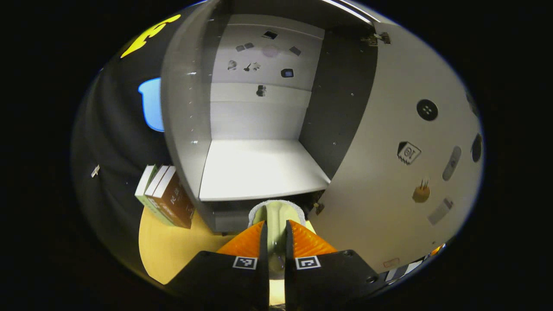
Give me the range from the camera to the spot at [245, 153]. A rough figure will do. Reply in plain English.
Roughly 46cm.
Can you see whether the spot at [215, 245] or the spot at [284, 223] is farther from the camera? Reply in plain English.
The spot at [215, 245] sits farther back.
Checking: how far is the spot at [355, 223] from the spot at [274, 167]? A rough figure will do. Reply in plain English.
My estimate is 30cm.
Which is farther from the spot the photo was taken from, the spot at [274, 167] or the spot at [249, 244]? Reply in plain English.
The spot at [274, 167] is the more distant one.
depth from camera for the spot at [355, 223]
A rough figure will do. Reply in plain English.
About 26cm.
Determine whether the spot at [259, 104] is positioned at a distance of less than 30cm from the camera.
nope
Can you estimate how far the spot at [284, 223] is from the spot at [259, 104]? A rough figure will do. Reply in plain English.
Approximately 44cm.
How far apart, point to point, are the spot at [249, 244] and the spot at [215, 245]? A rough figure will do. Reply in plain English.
That's roughly 49cm.
